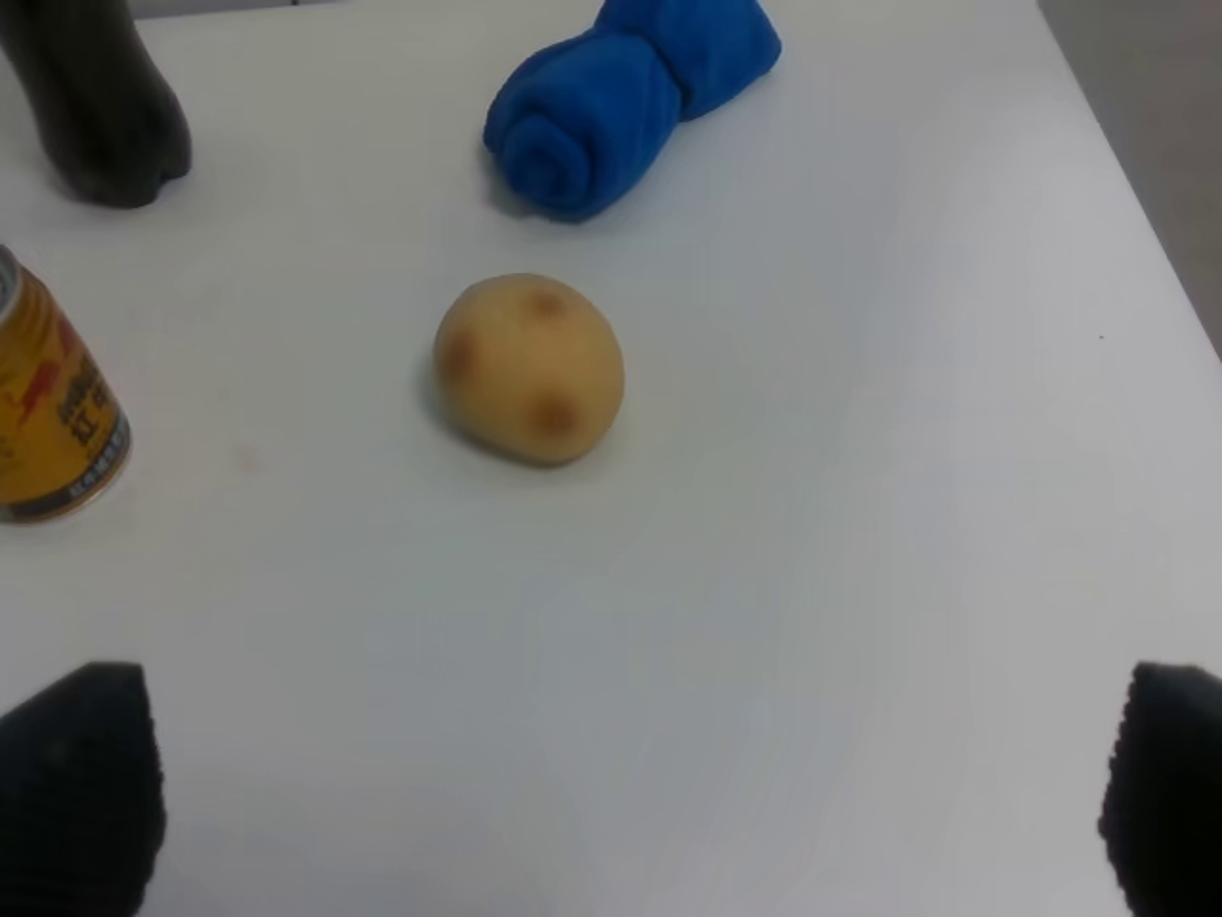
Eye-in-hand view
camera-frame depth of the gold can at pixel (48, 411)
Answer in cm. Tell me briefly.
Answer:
Roughly 39.4 centimeters.
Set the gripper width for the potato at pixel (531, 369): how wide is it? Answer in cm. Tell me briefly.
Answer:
Just about 7.2 centimeters.
